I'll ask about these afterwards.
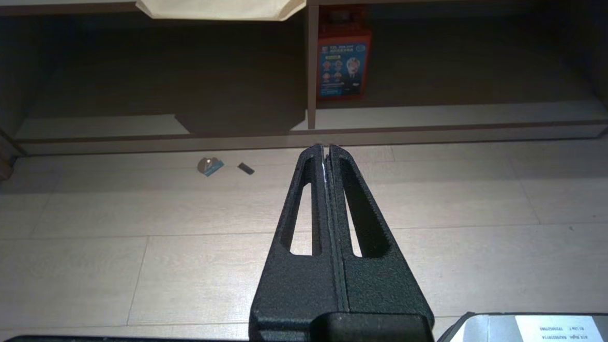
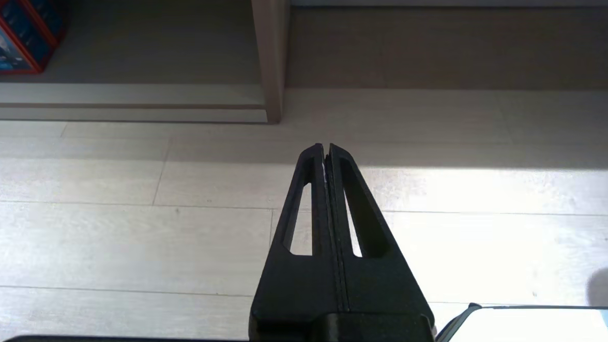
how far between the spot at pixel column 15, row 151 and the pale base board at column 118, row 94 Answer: 31.6 cm
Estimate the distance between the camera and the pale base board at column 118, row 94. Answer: 87.1 cm
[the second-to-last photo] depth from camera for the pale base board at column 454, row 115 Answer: 89.1 cm
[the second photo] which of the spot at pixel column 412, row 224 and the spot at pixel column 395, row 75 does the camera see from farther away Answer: the spot at pixel column 395, row 75
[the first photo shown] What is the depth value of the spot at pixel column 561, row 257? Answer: 75.2 cm
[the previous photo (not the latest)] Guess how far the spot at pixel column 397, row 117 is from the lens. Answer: 88.9 cm
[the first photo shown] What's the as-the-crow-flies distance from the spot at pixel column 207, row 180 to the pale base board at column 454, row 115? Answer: 66.8 cm
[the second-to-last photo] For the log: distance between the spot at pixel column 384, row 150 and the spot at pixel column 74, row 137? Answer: 81.5 cm
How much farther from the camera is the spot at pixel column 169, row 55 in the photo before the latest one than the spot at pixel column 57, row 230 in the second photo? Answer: 27.2 cm
